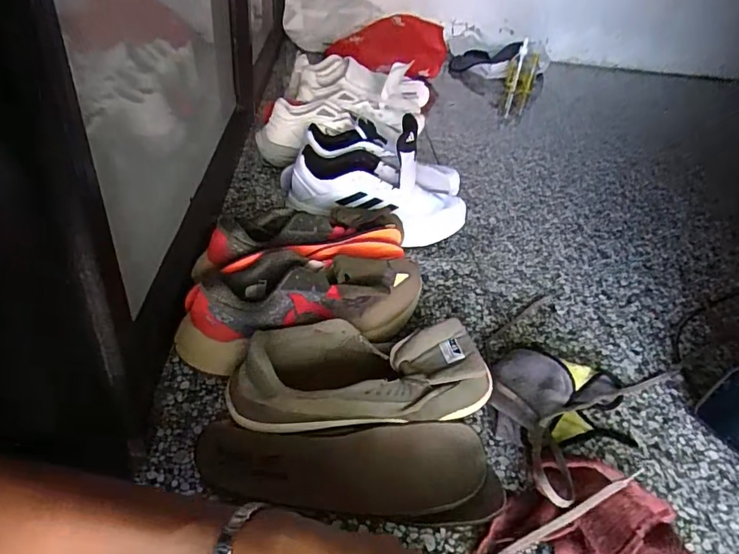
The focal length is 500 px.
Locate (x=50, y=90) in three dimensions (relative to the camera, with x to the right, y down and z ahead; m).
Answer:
(-0.183, -0.107, 0.283)

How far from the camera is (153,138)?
3.046 feet

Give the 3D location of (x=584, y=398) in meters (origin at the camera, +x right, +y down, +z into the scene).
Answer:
(0.251, 0.142, 0.588)

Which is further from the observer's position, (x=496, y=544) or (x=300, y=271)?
(x=300, y=271)

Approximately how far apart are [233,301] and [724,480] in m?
0.55

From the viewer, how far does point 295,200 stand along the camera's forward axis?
833 millimetres

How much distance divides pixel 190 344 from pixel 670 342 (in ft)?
2.11

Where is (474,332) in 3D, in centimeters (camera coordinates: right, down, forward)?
(14.3, 7.6, 68.1)

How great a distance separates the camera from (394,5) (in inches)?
68.94

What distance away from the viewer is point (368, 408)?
49.3 centimetres

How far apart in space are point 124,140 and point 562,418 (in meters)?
0.85

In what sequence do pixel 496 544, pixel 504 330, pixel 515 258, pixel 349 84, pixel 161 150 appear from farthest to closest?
1. pixel 349 84
2. pixel 161 150
3. pixel 515 258
4. pixel 504 330
5. pixel 496 544

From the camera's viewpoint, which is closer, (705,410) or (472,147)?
(705,410)

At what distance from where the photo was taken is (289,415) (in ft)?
1.61

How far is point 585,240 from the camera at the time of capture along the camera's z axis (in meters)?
0.92

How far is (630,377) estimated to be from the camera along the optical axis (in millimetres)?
649

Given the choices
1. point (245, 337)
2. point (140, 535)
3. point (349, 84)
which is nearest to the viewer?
point (140, 535)

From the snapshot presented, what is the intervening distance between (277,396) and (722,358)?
0.62 metres

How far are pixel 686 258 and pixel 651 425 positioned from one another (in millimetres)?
444

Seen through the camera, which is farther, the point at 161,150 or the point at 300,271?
the point at 161,150

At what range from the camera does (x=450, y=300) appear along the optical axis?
0.73 m

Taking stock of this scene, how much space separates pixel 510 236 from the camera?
2.938ft

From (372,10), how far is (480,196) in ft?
3.26
